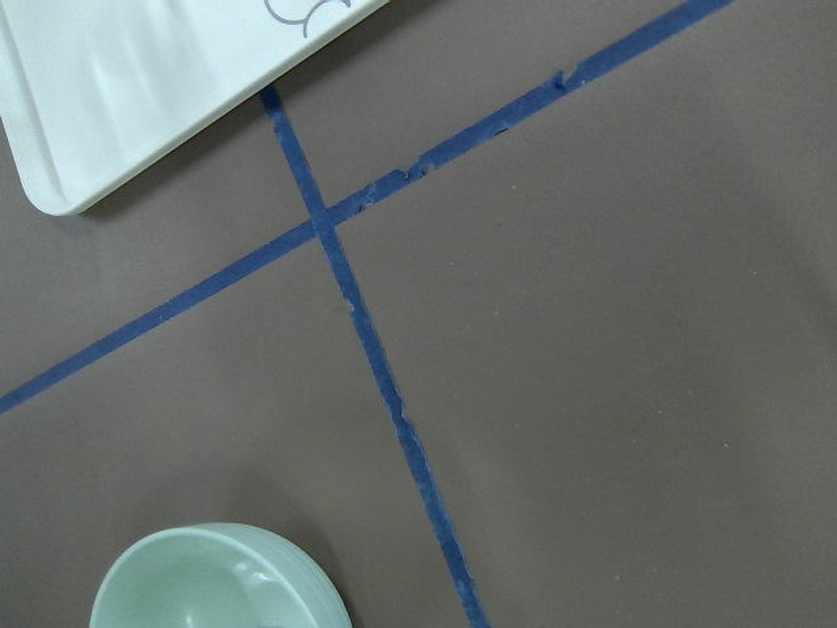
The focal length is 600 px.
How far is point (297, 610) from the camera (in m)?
0.303
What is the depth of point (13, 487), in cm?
38.5
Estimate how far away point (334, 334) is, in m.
0.302
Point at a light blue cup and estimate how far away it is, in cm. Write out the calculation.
Position in the image: (211, 575)
Opposite edges: (106, 575), (326, 575)
Size in the image = 326 - 106 = 220 px
Physical size ≈ 10.5 cm
Depth = focal length * physical size / size in the image = 600 * 10.5 / 220 = 28.6 cm
